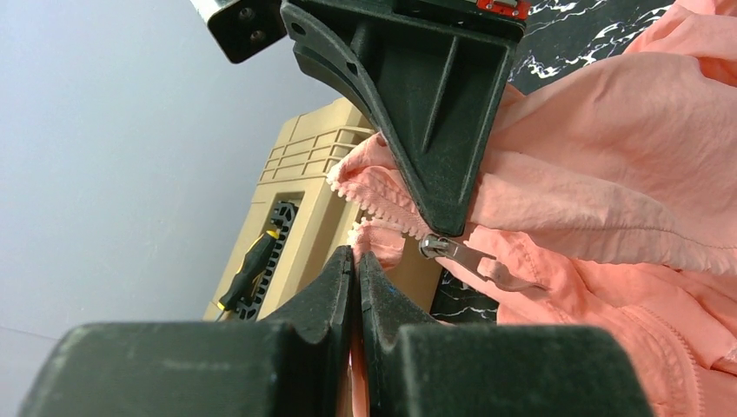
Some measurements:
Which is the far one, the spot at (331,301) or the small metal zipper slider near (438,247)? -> The small metal zipper slider near (438,247).
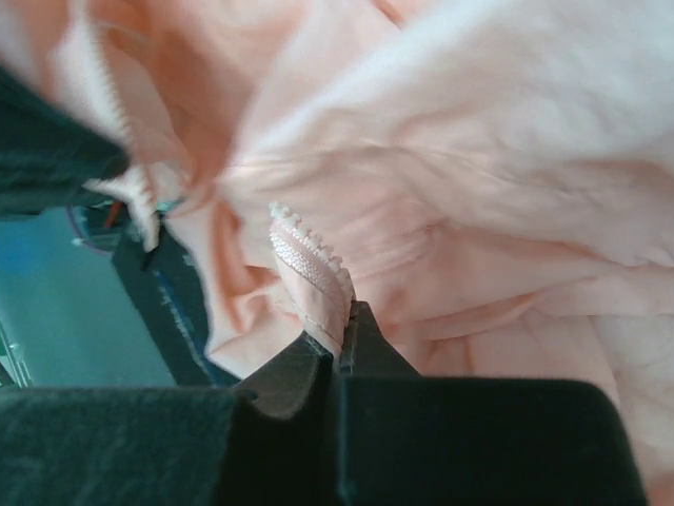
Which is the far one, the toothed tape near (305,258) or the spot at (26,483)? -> The toothed tape near (305,258).
